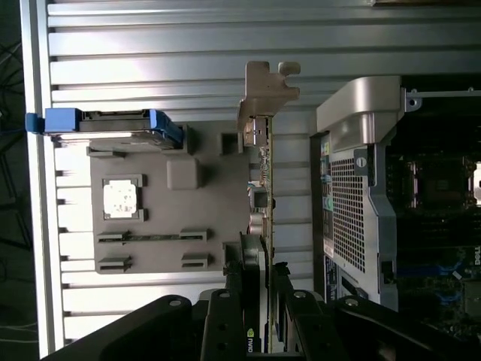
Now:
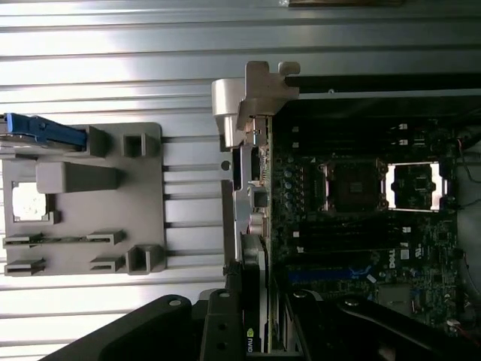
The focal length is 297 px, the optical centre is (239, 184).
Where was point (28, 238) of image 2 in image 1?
[120, 236]
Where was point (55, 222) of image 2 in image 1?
[145, 219]
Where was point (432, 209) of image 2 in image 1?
out of view
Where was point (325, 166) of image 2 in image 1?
[413, 164]
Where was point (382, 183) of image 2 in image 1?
[469, 180]
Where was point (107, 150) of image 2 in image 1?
[195, 148]
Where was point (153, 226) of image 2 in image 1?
[240, 223]
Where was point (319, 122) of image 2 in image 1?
[408, 120]
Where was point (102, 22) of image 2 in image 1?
[189, 21]
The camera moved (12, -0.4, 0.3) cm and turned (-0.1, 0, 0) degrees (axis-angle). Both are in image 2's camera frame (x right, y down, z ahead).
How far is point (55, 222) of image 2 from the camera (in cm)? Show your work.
Same point in image 1: (145, 219)
Lens distortion: small
Corrected for the turn = (145, 219) rotated by (0.1, 0, 0) degrees = (145, 218)
Shift in x = 145 - 55 = 90 px
Pixels from centre = 145 - 239 = -94 px
Depth = (focal length * move right - pixels from centre * move ahead) / shift = (297 * 12 - (-94) * 0.3) / 90 = (3564 - (-28.2)) / 90 = 3592.2 / 90 = 39.9 cm
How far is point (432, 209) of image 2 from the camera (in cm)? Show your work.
Same point in image 1: out of view, so can't triangulate
Depth by eye: about 35.6 cm
